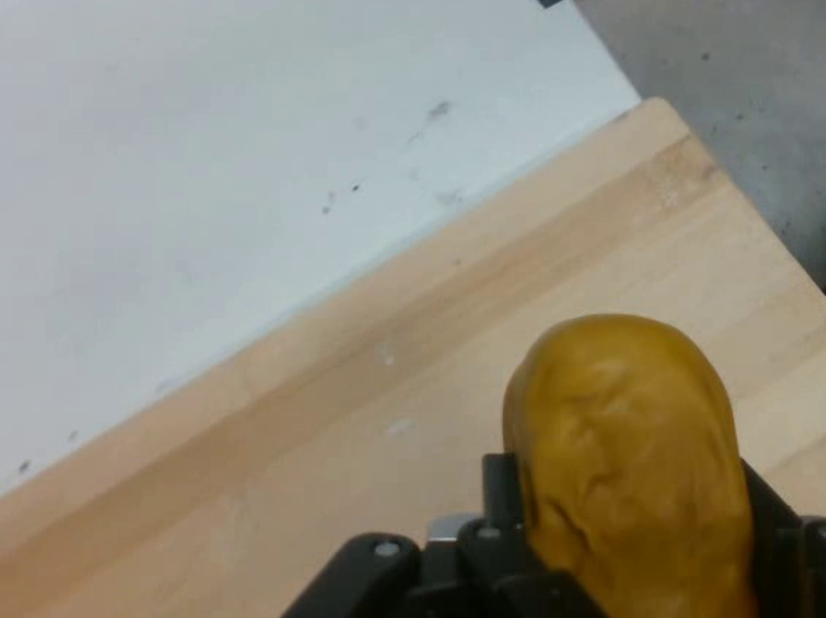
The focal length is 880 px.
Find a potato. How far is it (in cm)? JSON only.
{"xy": [630, 466], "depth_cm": 15.0}
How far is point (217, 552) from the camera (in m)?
0.32
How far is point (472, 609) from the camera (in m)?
0.13
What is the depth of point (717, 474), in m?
0.15
